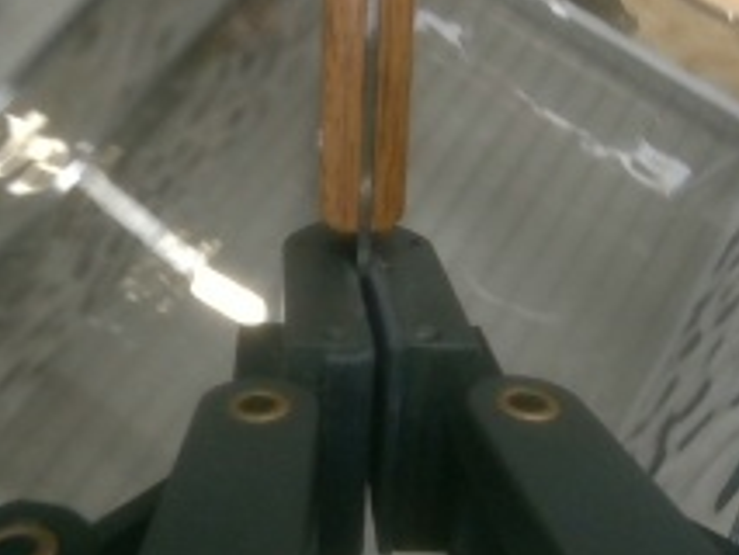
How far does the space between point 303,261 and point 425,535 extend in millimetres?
36

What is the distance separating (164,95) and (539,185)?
0.442ft

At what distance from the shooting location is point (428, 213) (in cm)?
24.7

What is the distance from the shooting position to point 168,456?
0.211 m

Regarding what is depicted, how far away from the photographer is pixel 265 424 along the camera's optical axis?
2.67 inches

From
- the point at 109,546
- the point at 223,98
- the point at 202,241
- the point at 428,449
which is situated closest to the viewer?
the point at 109,546

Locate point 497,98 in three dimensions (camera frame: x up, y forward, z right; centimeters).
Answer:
(6.3, 26.6, 4.4)

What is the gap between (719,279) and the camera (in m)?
0.241

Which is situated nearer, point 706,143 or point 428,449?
point 428,449

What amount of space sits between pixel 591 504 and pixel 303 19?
0.194 m

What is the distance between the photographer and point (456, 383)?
80 millimetres

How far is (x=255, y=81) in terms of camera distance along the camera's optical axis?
0.221 m

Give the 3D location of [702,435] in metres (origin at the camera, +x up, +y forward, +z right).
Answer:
(-0.037, 0.190, 0.078)

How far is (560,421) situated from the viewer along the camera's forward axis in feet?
0.233

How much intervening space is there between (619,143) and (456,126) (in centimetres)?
5.6

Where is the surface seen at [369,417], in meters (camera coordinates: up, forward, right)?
(-0.015, 0.081, 0.000)

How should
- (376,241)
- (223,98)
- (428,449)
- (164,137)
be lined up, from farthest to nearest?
(223,98) → (164,137) → (376,241) → (428,449)

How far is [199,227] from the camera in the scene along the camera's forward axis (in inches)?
9.15

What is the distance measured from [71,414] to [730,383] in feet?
0.566

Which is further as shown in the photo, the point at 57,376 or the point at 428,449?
the point at 57,376

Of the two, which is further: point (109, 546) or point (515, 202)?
point (515, 202)

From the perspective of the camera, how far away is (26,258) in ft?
0.538
